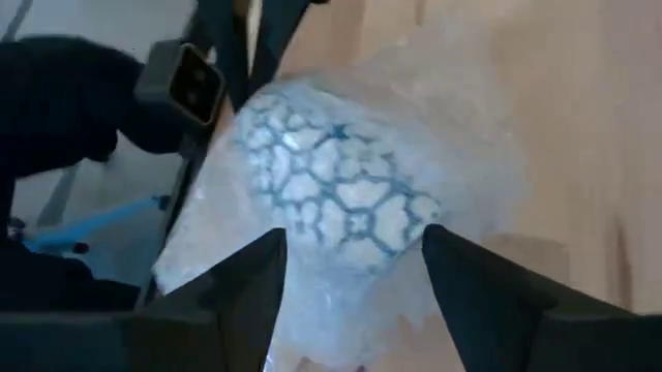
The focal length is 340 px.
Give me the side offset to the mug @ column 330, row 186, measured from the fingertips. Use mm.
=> Left: 11 millimeters
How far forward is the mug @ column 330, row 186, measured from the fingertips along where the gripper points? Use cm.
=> 1.9 centimeters
